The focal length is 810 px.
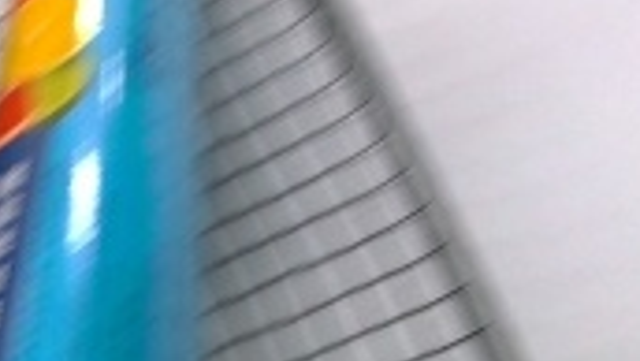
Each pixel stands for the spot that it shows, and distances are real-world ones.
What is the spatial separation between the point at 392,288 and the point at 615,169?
0.238ft

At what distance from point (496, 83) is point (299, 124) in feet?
0.206

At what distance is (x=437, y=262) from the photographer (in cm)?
24.5

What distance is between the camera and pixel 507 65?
258mm

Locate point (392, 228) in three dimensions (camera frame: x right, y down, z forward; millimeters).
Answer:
(21, 15, 250)

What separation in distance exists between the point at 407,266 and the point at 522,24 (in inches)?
3.33

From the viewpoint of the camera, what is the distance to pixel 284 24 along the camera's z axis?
278 mm

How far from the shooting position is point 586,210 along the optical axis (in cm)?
24.2

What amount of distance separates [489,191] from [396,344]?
53 millimetres

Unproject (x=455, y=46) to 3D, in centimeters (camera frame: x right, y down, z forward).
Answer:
(4.2, -4.3, 26.4)

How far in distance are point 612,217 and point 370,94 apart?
3.17 inches

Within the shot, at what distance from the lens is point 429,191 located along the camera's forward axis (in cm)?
25.2

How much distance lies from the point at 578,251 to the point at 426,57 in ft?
0.249

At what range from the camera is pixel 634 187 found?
0.788ft

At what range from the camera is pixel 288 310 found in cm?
25.0

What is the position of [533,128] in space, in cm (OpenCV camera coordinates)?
(6.3, -1.6, 25.1)

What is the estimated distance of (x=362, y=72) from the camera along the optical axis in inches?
10.52

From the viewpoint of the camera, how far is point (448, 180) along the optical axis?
0.252 meters
